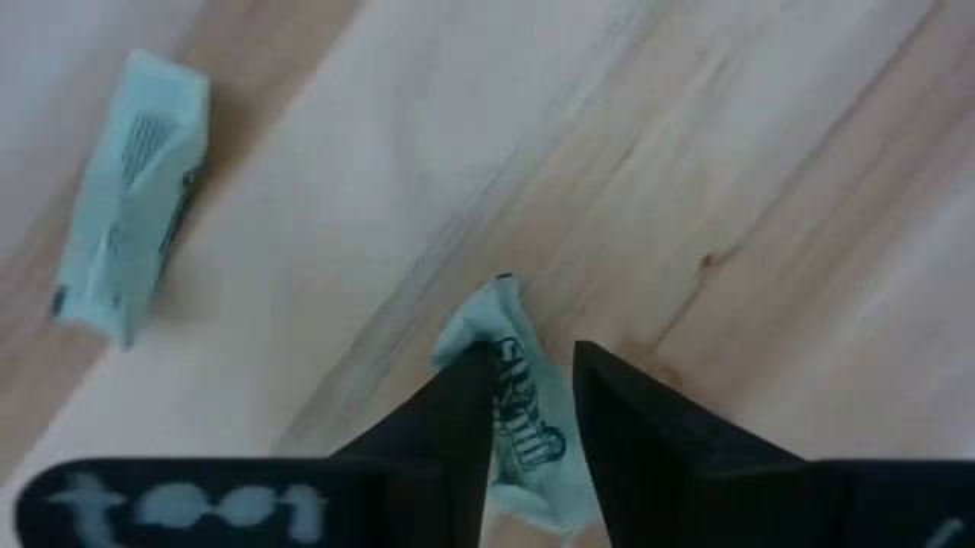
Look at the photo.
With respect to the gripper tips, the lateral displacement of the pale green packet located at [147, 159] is 8 cm left.
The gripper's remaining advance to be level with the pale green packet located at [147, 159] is 1 cm.
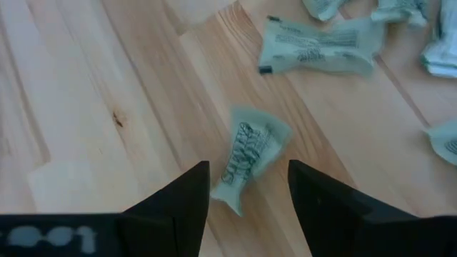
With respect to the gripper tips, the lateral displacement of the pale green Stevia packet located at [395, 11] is 7 cm right.
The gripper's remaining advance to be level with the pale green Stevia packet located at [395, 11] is 3 cm.
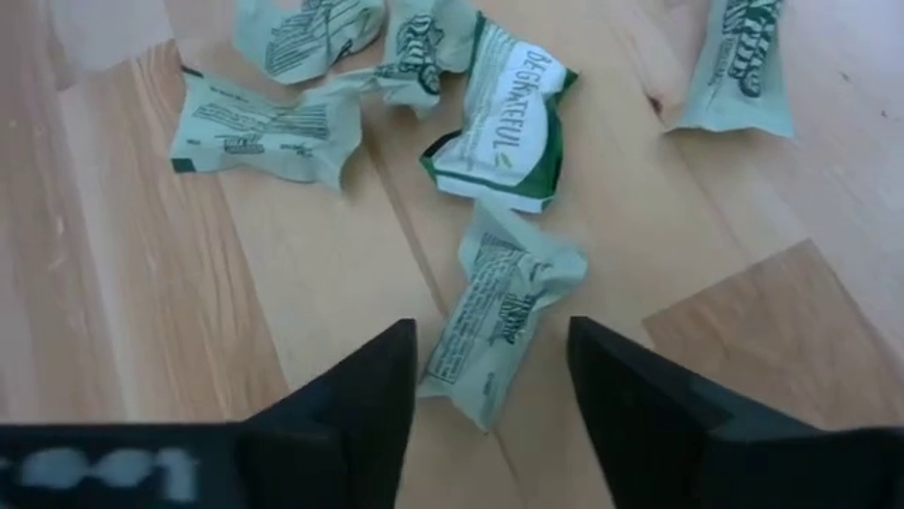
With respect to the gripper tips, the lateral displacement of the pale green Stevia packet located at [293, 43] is 6 cm left.
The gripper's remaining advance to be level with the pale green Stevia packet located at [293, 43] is 6 cm.
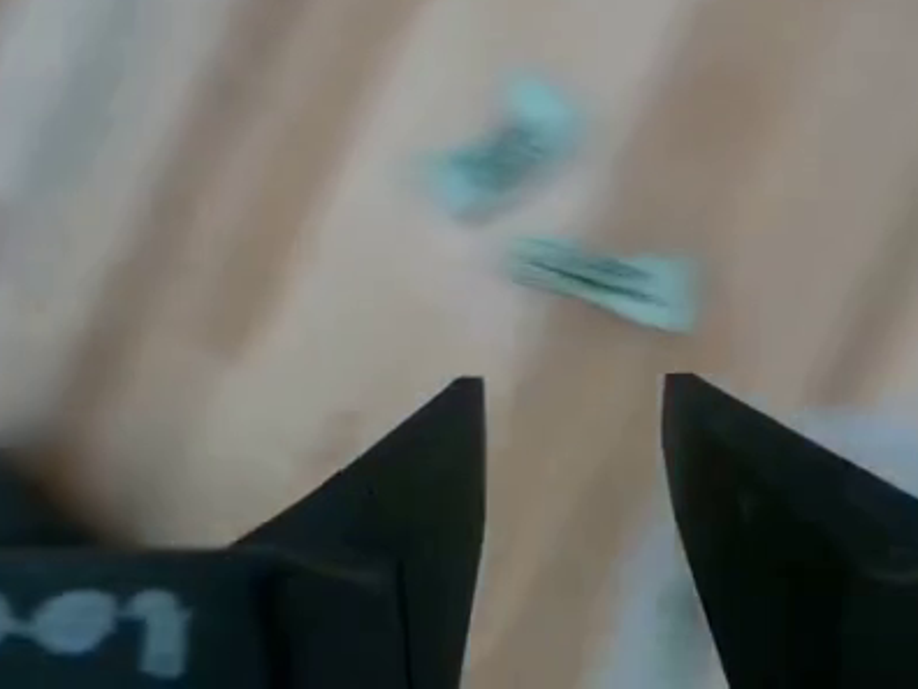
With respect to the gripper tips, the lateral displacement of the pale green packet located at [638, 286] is 3 cm right.
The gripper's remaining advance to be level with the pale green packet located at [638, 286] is 14 cm.
